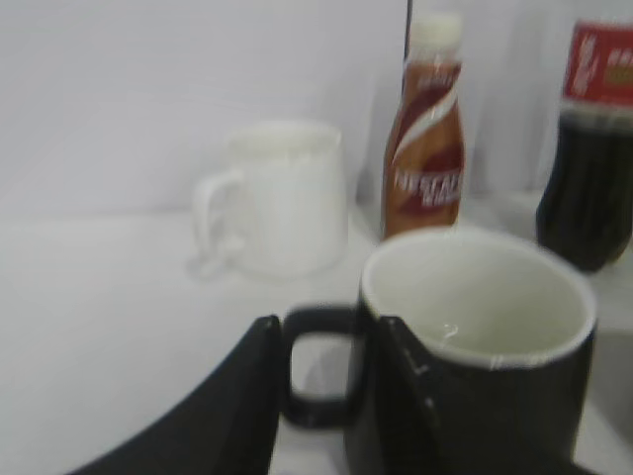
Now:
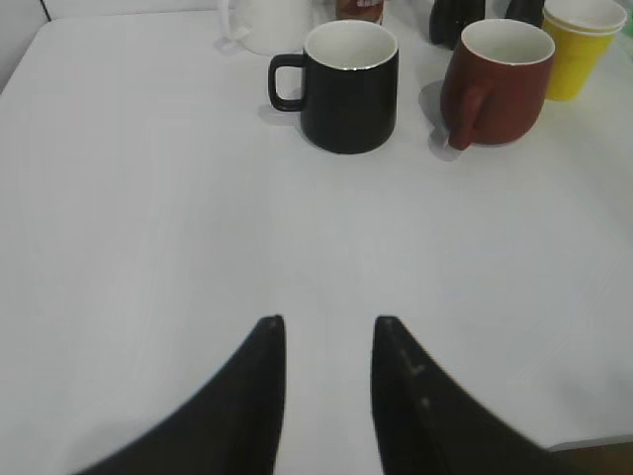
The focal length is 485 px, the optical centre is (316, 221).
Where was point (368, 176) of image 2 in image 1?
out of view
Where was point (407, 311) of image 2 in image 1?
out of view
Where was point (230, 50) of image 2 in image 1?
[214, 273]
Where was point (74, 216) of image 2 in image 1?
out of view
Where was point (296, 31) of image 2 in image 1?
[323, 243]
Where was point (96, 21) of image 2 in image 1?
[18, 227]
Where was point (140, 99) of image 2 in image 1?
[22, 377]
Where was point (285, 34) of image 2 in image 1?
[305, 248]
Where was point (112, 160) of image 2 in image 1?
out of view
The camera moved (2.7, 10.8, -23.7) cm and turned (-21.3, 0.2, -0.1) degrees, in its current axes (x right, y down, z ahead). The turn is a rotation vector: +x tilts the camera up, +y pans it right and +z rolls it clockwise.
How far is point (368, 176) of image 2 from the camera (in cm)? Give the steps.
Match in image 1: out of view, so can't triangulate
Depth by eye ~ 41.9 cm
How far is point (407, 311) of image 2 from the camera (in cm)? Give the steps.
Match in image 1: out of view, so can't triangulate
Depth by eye ~ 32.7 cm
